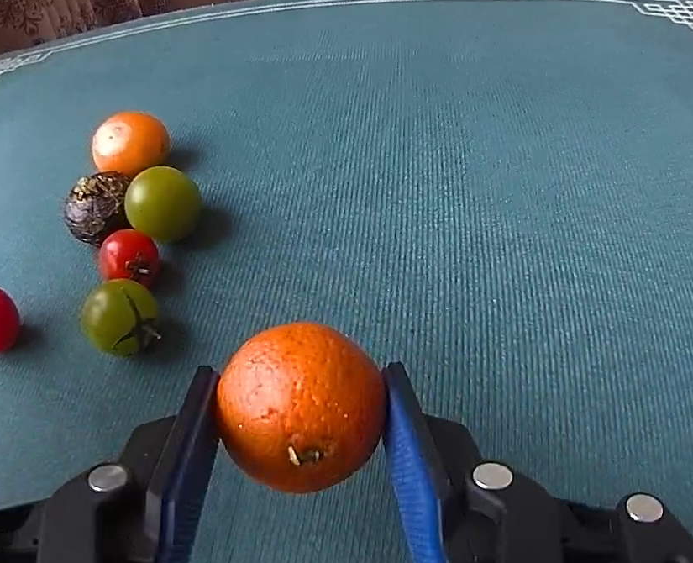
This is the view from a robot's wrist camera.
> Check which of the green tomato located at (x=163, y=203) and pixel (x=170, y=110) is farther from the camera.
pixel (x=170, y=110)
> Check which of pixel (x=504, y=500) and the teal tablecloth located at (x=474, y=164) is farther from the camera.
teal tablecloth located at (x=474, y=164)
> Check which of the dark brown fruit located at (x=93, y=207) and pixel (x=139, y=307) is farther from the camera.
dark brown fruit located at (x=93, y=207)
